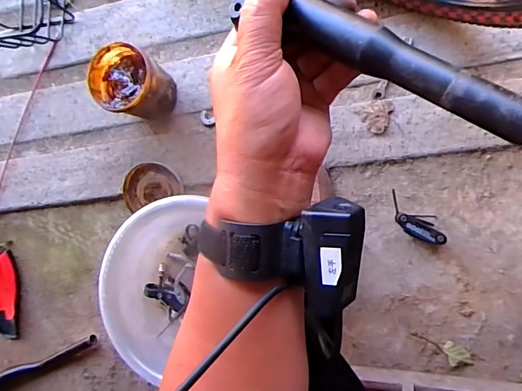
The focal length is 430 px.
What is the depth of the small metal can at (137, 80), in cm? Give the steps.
Opposite edges: (86, 82), (175, 83)
Physical span ≈ 18.2 cm
Span in the image = √((175 - 86)² + (83 - 82)²) = 89 px
Depth = focal length · physical span / span in the image = 430 · 18.2 / 89 = 87.9 cm
